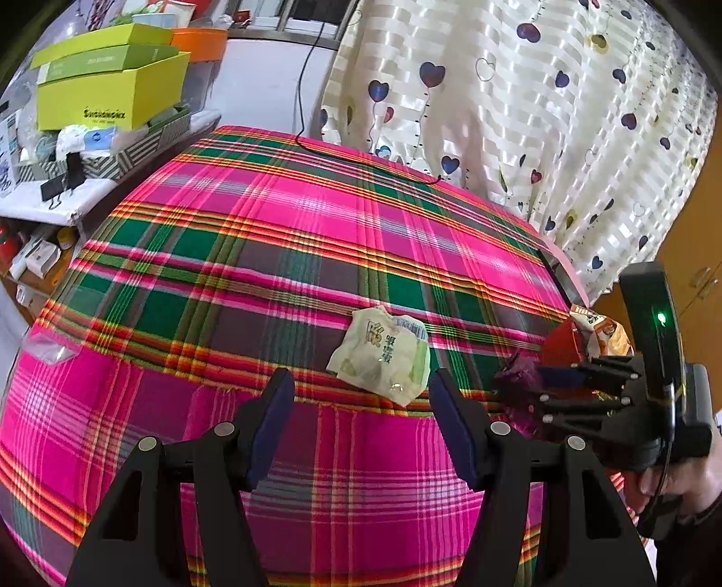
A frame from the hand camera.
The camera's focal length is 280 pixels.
closest to cam between the pale green packet at x=384, y=357 and the bench at x=316, y=235?
=> the pale green packet
closest to cam between the point at x=290, y=262 and the point at x=387, y=430?
=> the point at x=387, y=430
closest to cam between the point at x=460, y=219 and the point at x=322, y=522?
=> the point at x=322, y=522
